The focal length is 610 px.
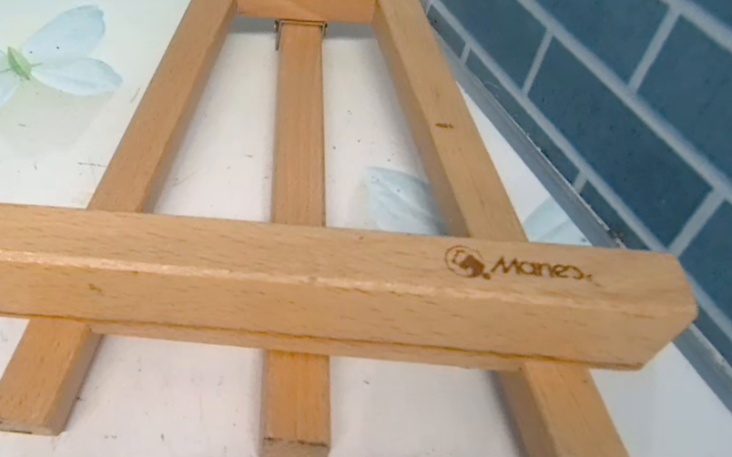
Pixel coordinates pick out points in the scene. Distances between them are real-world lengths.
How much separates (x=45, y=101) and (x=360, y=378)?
19.4cm

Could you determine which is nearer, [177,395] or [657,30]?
[177,395]

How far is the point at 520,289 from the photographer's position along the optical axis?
18.1cm

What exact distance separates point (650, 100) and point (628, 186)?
0.038 m

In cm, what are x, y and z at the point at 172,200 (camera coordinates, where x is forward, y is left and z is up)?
(24.5, 7.9, 1.1)

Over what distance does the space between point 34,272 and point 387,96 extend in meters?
0.209

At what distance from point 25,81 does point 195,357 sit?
17.8 centimetres

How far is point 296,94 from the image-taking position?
28.4 centimetres

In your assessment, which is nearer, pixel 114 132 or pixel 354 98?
pixel 114 132

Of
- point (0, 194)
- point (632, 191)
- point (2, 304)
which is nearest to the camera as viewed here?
point (2, 304)

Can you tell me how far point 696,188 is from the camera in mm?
326

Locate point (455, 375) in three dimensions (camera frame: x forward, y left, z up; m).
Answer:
(0.217, -0.027, -0.046)

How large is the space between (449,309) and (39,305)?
4.59 inches

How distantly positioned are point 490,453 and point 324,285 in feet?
0.246

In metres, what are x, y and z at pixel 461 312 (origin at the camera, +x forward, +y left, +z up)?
(0.180, -0.023, -0.022)

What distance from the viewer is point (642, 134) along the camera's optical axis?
0.349 m

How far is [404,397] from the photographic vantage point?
206 mm

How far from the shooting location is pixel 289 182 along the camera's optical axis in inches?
9.61

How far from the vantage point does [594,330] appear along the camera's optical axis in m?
0.189

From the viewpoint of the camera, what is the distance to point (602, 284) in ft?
0.616

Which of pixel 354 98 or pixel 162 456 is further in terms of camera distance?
pixel 354 98

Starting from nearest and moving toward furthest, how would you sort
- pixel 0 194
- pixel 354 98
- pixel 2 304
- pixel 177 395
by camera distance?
pixel 2 304 < pixel 177 395 < pixel 0 194 < pixel 354 98

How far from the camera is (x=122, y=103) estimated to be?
11.15 inches
